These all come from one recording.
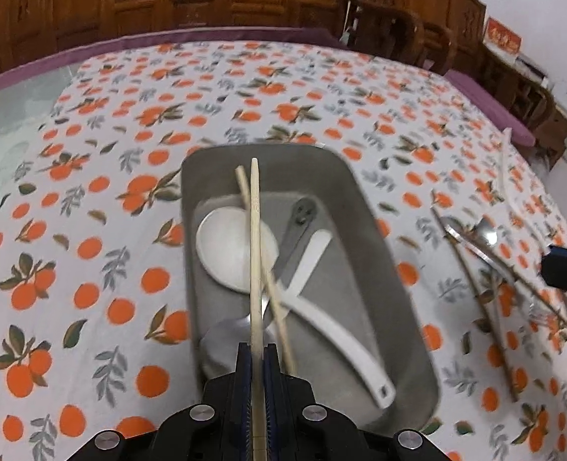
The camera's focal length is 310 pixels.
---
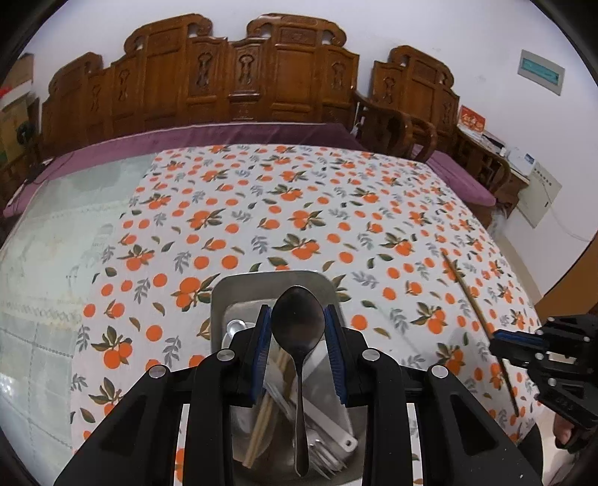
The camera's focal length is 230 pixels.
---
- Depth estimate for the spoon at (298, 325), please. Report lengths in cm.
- ~11.3 centimeters.
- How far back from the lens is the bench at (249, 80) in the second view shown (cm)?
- ~89.8 centimeters.
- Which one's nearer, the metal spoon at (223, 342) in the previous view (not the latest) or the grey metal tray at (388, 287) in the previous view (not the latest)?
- The metal spoon.
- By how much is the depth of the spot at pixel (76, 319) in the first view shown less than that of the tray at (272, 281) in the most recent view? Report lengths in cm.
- 6.9 centimeters.
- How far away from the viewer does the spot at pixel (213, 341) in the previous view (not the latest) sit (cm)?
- ~15.5 centimeters.
